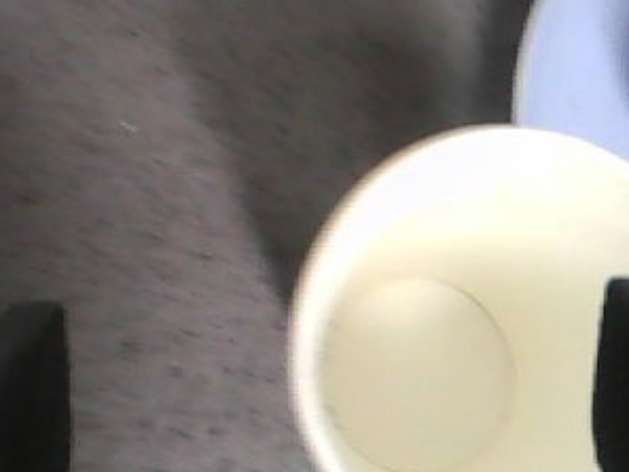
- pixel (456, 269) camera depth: 31.0cm
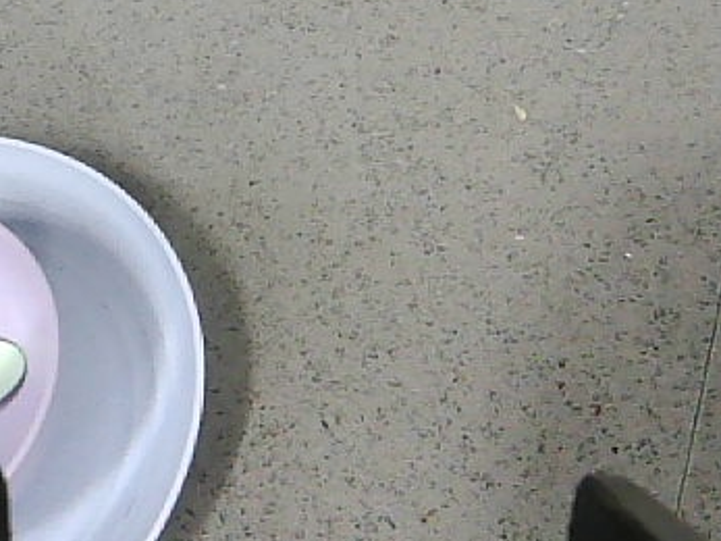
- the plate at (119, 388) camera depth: 36.4cm
